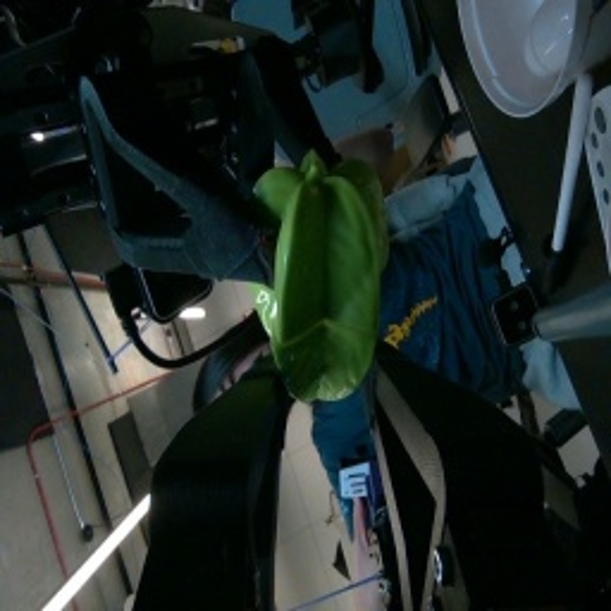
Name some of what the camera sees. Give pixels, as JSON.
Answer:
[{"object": "fruit", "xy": [325, 278]}]

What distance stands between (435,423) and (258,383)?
4.7cm

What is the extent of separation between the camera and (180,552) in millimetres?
70

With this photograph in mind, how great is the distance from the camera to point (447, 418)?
82 millimetres

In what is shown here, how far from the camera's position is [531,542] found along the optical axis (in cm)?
6.8

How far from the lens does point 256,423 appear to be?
87mm

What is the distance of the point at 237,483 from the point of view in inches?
2.83

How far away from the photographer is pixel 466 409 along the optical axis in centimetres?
8.4

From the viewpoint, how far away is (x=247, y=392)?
9.9 centimetres

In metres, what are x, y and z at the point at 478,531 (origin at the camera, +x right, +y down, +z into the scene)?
(0.033, 0.032, 0.070)

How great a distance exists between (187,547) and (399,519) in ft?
0.199

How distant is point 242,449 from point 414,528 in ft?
0.181

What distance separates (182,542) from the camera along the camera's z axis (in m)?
0.070

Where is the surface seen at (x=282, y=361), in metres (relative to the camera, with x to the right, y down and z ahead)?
(-0.007, 0.012, 0.113)
